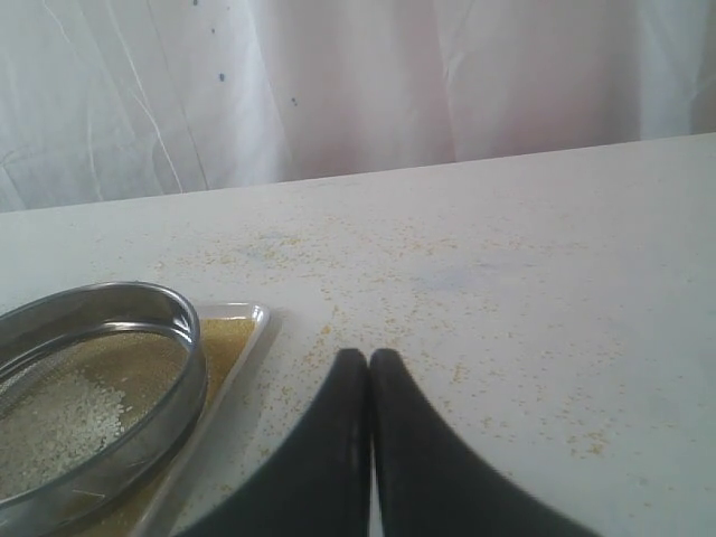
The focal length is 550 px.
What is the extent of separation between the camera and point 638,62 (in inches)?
27.51

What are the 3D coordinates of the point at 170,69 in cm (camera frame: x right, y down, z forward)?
(-26.4, -24.9, 78.8)

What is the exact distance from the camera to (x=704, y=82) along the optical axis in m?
0.699

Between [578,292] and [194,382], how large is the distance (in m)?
0.297

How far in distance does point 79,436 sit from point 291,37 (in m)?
0.553

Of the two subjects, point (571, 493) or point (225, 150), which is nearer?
point (571, 493)

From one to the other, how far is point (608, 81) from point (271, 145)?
0.466 metres

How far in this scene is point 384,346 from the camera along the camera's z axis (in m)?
0.421

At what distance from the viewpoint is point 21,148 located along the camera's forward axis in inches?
34.78

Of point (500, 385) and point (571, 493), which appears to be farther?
point (500, 385)

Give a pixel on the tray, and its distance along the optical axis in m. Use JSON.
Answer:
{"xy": [237, 337], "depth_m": 0.460}

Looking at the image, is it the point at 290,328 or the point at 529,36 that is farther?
the point at 529,36

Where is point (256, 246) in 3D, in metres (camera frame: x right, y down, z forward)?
(-0.112, 0.001, 0.614)

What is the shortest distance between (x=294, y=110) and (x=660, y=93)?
483mm

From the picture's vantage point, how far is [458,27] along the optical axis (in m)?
0.706

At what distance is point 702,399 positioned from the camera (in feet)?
1.071

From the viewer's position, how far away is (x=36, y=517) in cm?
30.1

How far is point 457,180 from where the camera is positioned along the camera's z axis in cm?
67.3
